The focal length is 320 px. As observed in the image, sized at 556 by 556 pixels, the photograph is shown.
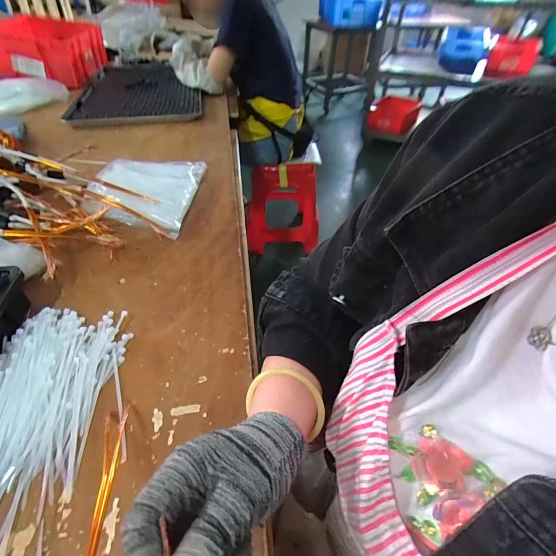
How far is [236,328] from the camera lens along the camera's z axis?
1.438ft

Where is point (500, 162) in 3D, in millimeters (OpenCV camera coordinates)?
(127, -66, 180)

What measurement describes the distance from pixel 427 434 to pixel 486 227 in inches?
5.19

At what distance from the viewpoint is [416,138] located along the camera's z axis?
9.30 inches

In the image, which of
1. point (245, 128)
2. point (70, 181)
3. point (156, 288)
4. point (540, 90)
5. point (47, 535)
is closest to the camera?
point (540, 90)

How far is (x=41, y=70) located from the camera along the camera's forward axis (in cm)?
102.5

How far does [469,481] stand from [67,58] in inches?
59.27

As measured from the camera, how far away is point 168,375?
0.387 metres

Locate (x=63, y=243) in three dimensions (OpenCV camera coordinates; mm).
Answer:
(-364, -59, 533)

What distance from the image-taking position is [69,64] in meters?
1.094

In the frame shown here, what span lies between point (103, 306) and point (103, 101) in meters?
0.881

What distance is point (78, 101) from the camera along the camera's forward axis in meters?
0.980

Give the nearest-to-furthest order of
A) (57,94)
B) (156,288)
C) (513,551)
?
(513,551) < (156,288) < (57,94)

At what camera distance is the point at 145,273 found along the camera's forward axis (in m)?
0.506

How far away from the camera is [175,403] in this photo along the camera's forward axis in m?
0.364

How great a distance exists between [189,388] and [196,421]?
0.133ft

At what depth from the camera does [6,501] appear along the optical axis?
0.964 feet

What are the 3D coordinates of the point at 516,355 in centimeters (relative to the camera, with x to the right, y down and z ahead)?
(13.7, 4.5, 18.1)

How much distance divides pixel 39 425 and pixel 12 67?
1278 mm

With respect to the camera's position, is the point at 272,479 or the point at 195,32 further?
the point at 195,32

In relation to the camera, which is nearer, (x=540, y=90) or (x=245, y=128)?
(x=540, y=90)

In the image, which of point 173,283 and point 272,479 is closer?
point 272,479

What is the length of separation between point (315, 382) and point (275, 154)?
4.229 feet
